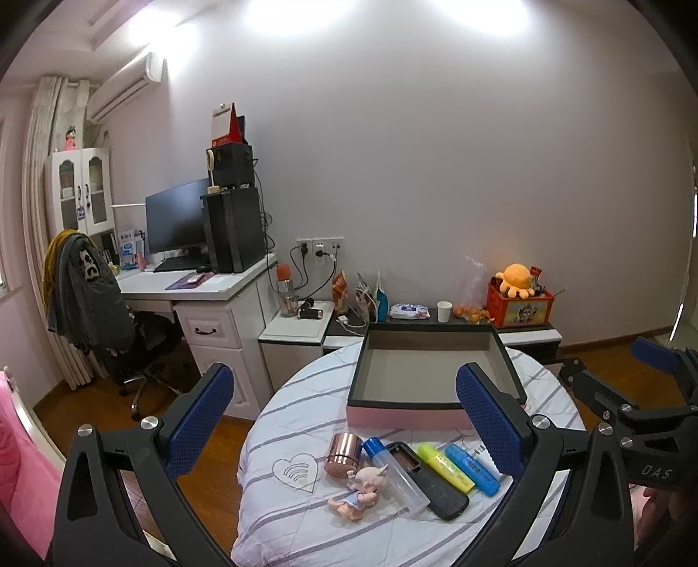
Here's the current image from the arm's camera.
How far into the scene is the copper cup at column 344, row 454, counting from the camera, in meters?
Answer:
Roughly 0.293 meters from the viewpoint.
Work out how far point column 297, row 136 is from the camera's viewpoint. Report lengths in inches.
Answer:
I'd say 46.4 inches.
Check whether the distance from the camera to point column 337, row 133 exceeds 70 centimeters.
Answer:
Yes
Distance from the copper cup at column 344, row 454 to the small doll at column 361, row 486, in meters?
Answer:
That's roughly 0.053 meters.
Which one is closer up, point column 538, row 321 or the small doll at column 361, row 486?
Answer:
The small doll at column 361, row 486, I think.
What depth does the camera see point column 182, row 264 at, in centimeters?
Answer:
That's 129.0 centimeters.
